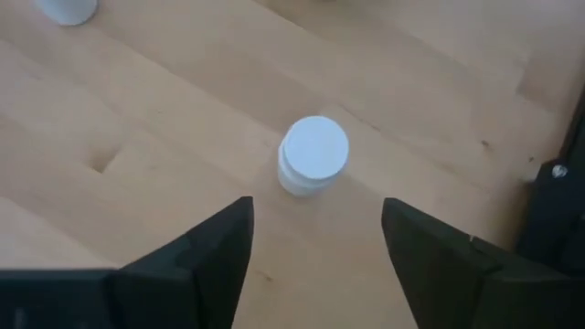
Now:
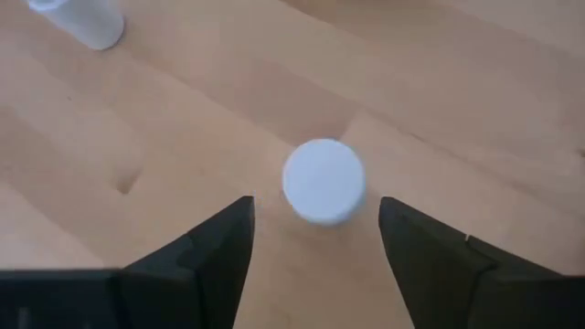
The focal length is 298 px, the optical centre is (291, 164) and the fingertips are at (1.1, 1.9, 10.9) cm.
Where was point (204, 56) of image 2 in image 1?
[183, 43]
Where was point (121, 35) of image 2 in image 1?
[92, 14]
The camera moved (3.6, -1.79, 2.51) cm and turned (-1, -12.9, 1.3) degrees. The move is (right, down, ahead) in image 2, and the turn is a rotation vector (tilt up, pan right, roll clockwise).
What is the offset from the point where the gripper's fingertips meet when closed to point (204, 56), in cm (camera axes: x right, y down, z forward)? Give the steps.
In image 1: (183, 43)
Lens distortion: small
With the camera's turn undone = (183, 43) rotated by (1, 12.9, -1.3) degrees = (251, 45)
Shift in x = 251 - 204 = 47 px
Pixels from centre = 251 - 291 = -40 px
Depth = (focal length · move right - pixels from centre · move ahead) / shift = (298 · 3.6 - (-40) · 2.51) / 47 = (1072.8 - (-100.4)) / 47 = 1173.2 / 47 = 25.0 cm
Right of the camera = (x - centre x) · depth / focal length = (204 - 291) · 25.0 / 298 = -7.3 cm
Down from the camera = (y - centre y) · depth / focal length = (56 - 164) · 25.0 / 298 = -9.1 cm
Offset = (right, down, depth) - fingertips = (-7.3, -9.1, 25.0) - (1.1, 1.9, 10.9) = (-8.4, -11.0, 14.1) cm
Between the fingers? no
